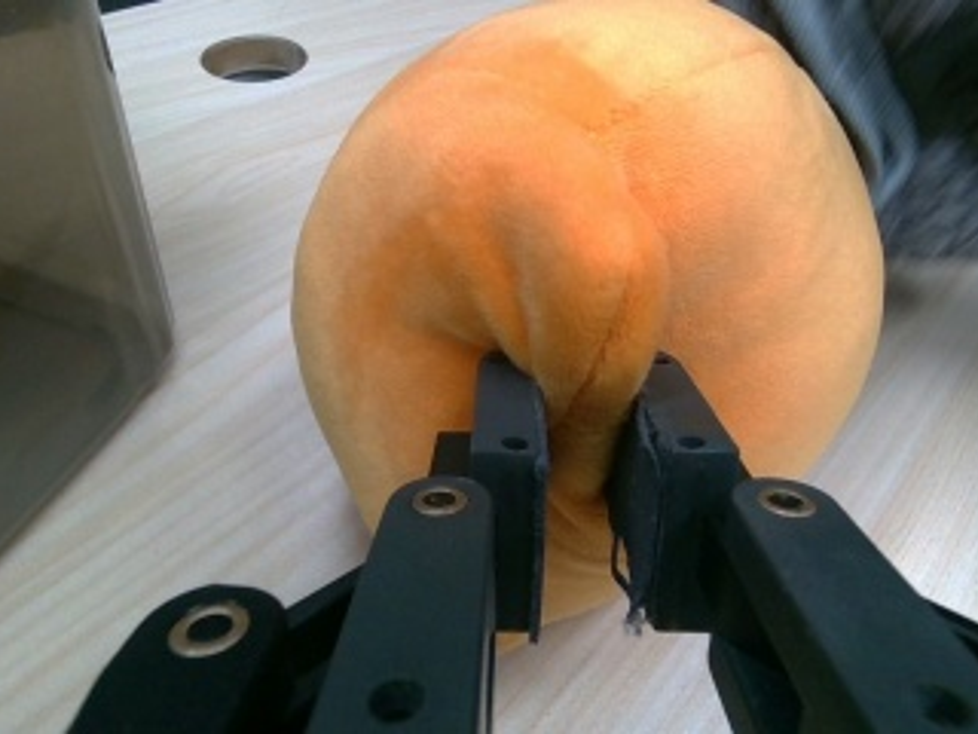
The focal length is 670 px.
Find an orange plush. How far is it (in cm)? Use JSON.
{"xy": [591, 206], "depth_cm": 8.4}
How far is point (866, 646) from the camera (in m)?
0.051
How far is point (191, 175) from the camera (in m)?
0.256
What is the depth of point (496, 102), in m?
0.089
